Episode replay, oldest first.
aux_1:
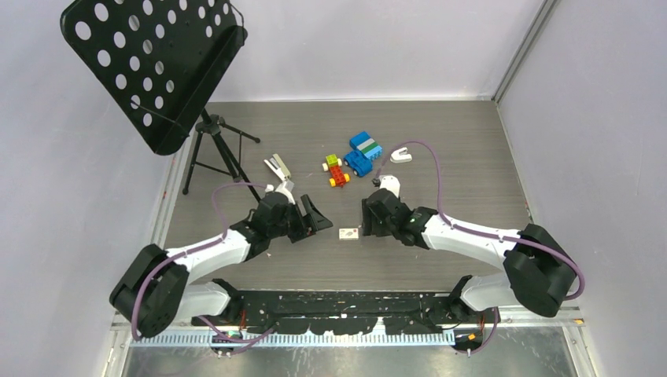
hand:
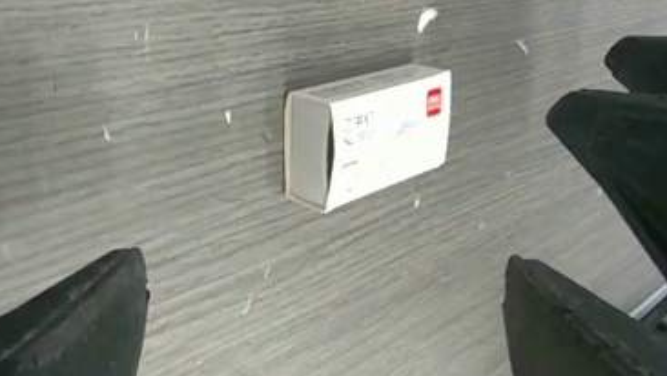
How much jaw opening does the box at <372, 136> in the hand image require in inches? about 1.3 inches
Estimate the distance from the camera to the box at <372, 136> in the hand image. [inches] about 8.5 inches
